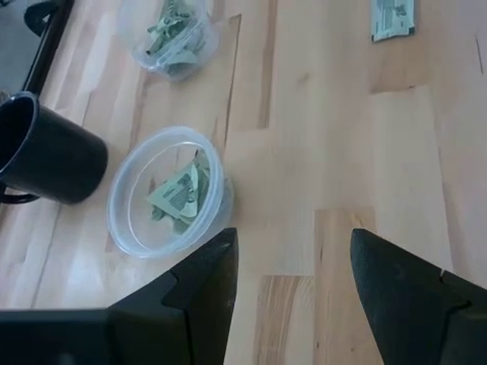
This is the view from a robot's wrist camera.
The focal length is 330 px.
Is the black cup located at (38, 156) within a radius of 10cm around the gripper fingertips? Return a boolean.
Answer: False
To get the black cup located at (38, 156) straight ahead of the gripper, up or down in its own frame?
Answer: Down.
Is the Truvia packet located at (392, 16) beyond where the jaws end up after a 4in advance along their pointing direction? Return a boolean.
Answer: True
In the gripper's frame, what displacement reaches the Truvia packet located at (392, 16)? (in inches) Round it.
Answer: Right 4in / up 4in / forward 8in.
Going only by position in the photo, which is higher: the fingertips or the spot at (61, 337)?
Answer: The fingertips.
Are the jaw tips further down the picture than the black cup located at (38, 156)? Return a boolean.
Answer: True.
